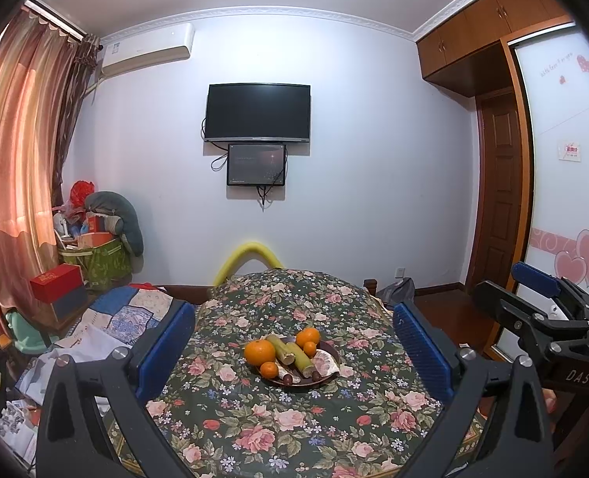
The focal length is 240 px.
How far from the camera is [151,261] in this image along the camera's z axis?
1.658 metres

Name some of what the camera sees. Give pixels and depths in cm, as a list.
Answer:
- dark round plate (326, 379): 44.9 cm
- wooden door (497, 186): 155.9 cm
- floral cloth (294, 415): 34.5 cm
- TV (257, 112): 146.2 cm

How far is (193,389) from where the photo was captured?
0.365m

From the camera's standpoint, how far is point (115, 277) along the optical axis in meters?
1.321

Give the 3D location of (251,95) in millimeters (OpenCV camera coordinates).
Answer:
(-298, -992, 1428)

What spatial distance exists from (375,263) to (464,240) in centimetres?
108.8

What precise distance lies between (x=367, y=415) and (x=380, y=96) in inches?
79.40

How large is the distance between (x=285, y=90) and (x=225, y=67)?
523 millimetres

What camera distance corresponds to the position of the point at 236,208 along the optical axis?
166.4 centimetres

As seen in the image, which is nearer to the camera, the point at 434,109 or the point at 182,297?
the point at 182,297

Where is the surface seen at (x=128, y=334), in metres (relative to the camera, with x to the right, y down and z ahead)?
(-0.646, 0.378, 0.714)

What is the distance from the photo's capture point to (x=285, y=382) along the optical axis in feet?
1.343

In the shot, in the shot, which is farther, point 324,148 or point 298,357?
point 324,148

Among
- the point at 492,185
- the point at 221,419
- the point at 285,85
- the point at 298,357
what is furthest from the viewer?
the point at 492,185

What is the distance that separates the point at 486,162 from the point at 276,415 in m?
2.508

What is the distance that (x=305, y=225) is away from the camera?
1756 millimetres

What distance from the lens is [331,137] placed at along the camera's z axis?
163.3cm

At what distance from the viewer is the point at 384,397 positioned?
14.81 inches
